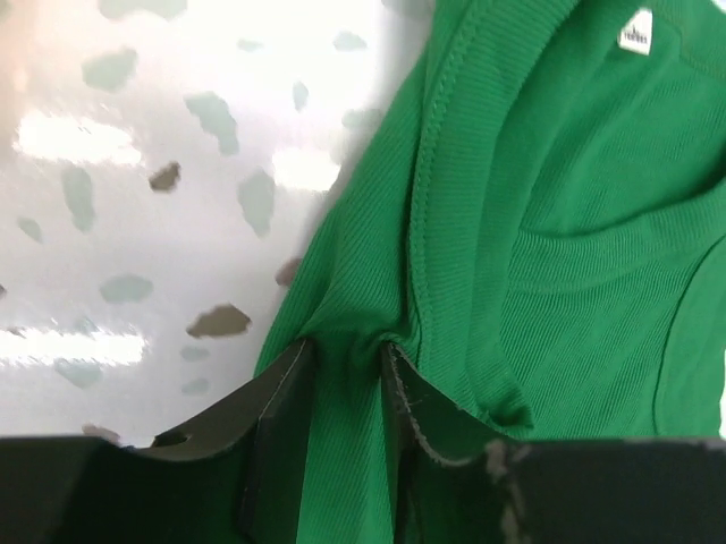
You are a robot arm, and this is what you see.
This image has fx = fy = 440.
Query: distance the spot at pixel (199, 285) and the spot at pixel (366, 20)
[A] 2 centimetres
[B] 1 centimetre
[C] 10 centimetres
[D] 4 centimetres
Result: C
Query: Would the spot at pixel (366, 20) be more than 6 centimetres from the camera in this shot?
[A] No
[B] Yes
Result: B
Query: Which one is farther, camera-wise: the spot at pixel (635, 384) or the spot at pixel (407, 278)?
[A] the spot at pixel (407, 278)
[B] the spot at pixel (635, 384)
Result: B
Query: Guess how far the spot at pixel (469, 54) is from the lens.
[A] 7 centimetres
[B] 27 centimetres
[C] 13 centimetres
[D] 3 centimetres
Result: C
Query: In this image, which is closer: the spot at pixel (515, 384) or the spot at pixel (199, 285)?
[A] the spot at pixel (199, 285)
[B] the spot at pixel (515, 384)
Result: A
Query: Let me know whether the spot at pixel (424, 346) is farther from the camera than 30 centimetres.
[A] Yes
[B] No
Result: B
